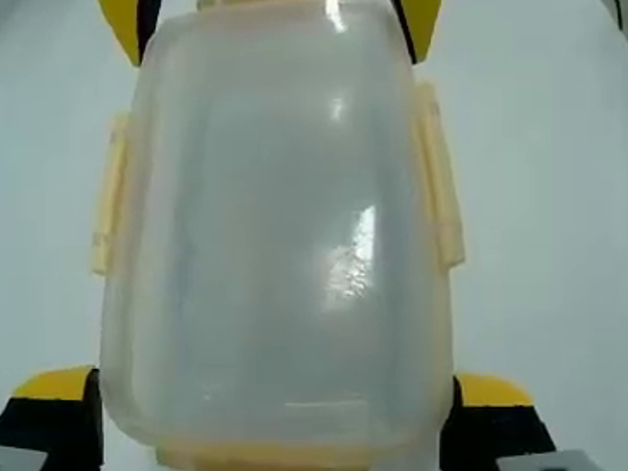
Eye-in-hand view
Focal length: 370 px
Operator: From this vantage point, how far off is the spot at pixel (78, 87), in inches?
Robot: 8.7 in
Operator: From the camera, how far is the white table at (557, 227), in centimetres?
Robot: 17.1 cm
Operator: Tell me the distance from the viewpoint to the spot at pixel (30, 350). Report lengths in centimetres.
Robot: 17.3 cm
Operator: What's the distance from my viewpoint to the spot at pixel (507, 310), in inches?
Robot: 6.4 in
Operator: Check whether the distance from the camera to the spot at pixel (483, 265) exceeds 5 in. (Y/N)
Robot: Y
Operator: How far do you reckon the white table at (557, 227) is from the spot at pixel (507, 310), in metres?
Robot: 0.056 m
